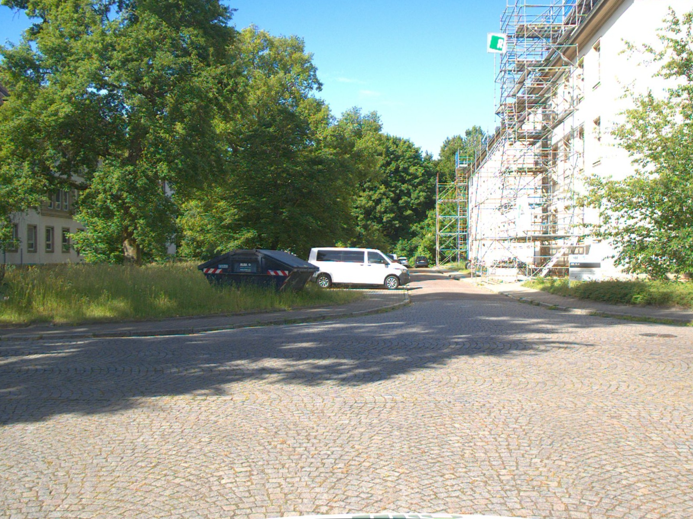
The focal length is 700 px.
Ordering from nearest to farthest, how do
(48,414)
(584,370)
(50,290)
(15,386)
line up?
1. (48,414)
2. (15,386)
3. (584,370)
4. (50,290)

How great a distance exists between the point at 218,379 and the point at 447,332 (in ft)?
20.5

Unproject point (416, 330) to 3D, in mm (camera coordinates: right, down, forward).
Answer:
(1456, 1394, 14423)

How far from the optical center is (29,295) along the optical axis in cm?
1741

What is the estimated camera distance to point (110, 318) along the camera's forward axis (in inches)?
680

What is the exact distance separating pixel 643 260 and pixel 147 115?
2335 centimetres

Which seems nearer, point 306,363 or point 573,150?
point 306,363

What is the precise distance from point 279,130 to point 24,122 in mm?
20155

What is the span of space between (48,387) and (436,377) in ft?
15.4

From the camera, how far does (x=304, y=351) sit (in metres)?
11.0

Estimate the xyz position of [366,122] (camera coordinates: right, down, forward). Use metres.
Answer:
(1.79, -11.92, 63.56)

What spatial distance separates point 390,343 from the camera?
11.8m

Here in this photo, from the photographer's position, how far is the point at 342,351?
35.9 ft

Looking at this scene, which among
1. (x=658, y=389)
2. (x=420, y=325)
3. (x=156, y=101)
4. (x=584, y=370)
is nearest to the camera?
(x=658, y=389)

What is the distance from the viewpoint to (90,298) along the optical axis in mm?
18790

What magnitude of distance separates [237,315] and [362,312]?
371 cm

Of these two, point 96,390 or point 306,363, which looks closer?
point 96,390

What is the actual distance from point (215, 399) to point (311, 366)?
2.44m

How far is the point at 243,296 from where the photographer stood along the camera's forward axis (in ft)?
67.9

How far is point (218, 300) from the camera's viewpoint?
19635mm

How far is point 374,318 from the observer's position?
17574 millimetres

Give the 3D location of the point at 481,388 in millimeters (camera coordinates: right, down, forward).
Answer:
(1557, 1416, 8010)
